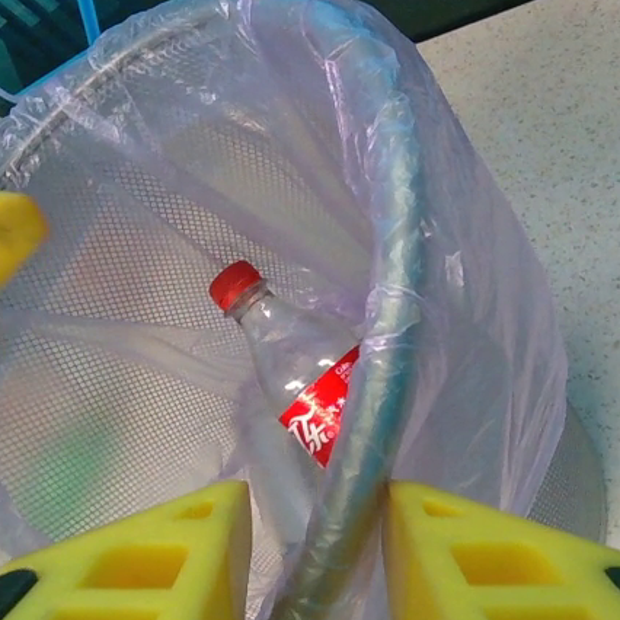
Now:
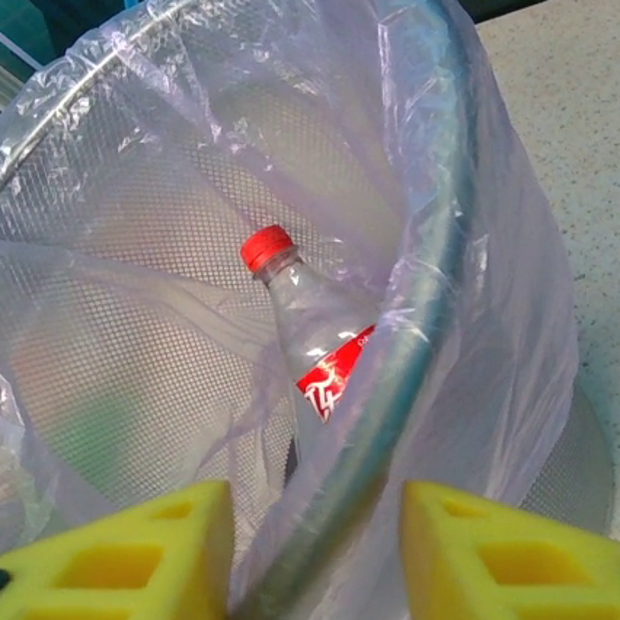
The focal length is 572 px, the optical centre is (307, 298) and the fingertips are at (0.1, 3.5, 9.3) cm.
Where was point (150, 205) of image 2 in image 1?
[112, 255]
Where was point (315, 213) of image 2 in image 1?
[279, 245]
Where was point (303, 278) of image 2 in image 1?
[275, 311]
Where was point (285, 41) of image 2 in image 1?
[231, 82]
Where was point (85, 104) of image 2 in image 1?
[35, 161]
